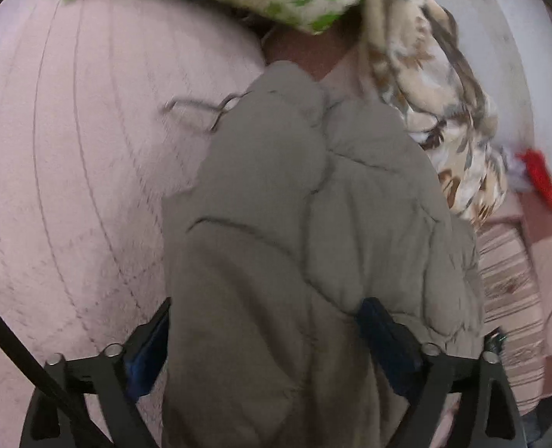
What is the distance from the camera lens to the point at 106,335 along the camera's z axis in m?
0.092

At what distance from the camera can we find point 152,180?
13.9 centimetres

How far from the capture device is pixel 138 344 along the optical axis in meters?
0.068

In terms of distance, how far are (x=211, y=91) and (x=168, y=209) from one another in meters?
0.139

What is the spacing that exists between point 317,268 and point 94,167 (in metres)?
0.143

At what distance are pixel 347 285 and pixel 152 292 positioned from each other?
4.14 inches

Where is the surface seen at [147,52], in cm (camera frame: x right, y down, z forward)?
(-12.1, -16.6, 15.9)

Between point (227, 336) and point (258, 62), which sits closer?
point (227, 336)

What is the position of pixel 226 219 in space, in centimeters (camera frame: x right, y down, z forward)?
(-2.0, -0.2, 9.5)

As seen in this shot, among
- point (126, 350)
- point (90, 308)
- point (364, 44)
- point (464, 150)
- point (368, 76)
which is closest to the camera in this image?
point (126, 350)

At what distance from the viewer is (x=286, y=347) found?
0.287 ft

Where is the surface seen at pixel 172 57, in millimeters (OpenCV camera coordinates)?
(-100, -166, 177)

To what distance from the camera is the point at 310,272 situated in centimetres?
10.6

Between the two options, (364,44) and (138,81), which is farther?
(364,44)

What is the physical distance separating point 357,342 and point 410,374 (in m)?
0.041

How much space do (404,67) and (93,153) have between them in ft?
1.347

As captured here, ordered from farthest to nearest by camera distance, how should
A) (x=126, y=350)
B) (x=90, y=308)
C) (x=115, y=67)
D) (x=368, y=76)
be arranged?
(x=368, y=76)
(x=115, y=67)
(x=90, y=308)
(x=126, y=350)

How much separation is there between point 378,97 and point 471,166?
14.78 inches

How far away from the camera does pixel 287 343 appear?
88 mm

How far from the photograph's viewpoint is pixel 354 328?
0.342 feet

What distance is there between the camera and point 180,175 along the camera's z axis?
154 millimetres

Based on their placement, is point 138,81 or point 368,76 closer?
point 138,81

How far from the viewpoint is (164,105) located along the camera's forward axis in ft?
0.527
